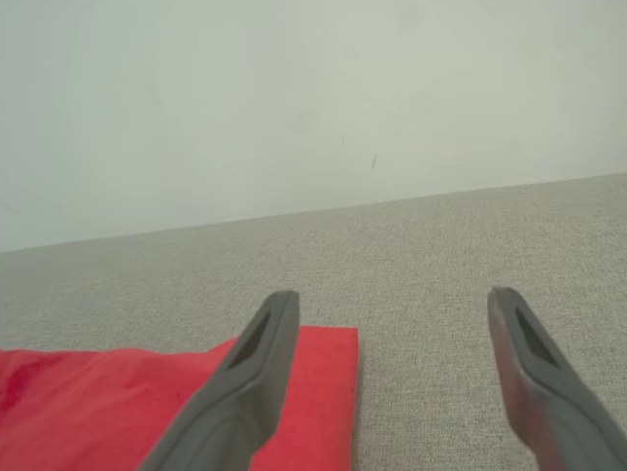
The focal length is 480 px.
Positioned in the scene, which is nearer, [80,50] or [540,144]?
[540,144]

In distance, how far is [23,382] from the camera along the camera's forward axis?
0.900ft

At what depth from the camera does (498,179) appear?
60.0cm

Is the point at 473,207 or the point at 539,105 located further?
the point at 539,105

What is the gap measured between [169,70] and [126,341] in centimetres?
43.3

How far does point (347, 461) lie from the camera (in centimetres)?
19.1

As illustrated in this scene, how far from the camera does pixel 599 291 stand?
0.832 feet

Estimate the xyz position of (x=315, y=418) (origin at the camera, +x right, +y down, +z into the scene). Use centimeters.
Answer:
(0.0, 8.1, 20.7)

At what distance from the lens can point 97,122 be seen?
2.403 ft

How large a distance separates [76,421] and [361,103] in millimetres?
490

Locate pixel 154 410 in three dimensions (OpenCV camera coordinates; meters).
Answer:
(-0.070, 0.078, 0.221)

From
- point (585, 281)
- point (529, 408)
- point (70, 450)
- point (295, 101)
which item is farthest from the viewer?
point (295, 101)

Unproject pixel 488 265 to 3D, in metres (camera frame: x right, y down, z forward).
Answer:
(0.119, 0.019, 0.309)

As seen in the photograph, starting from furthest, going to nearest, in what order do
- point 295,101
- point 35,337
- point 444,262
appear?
1. point 295,101
2. point 35,337
3. point 444,262

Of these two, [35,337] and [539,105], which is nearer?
[35,337]

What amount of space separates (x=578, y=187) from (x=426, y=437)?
30.9 cm

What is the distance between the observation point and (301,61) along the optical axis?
24.29 inches

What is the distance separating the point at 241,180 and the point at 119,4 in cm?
24.6

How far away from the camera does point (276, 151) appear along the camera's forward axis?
0.67 meters

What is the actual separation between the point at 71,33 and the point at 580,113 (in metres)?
0.65

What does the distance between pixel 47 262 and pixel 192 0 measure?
342mm

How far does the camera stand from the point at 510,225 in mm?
354

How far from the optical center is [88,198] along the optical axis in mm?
789
